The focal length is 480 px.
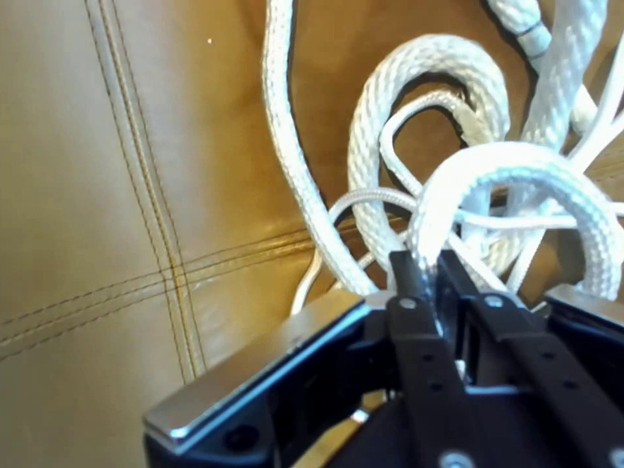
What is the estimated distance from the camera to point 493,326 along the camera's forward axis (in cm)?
11.3

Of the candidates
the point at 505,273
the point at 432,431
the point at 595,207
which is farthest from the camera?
the point at 505,273

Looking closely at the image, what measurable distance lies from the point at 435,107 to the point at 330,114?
0.056m

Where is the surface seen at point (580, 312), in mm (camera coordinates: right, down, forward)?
(70, 20, 120)

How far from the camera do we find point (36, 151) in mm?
230

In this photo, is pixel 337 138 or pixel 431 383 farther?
pixel 337 138

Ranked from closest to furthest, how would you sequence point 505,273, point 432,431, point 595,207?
point 432,431, point 595,207, point 505,273

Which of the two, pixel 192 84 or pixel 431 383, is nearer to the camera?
pixel 431 383

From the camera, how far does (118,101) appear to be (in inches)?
9.82

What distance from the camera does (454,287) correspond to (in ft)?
0.466

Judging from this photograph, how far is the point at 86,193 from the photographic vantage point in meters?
0.240

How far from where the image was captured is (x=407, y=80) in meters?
0.239

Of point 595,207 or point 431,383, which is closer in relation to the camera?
point 431,383

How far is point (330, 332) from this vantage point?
11.5 centimetres

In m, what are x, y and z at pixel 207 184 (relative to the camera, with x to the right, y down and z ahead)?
(-0.057, -0.027, 0.265)

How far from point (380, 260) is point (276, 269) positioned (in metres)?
0.060

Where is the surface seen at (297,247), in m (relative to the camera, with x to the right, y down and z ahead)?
(-0.008, 0.007, 0.268)

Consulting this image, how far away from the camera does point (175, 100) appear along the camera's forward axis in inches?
10.30

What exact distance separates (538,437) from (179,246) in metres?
0.215

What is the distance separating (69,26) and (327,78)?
0.125 m

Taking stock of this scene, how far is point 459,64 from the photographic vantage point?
0.767 feet

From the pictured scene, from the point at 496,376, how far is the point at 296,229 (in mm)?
170

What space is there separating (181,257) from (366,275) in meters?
0.100
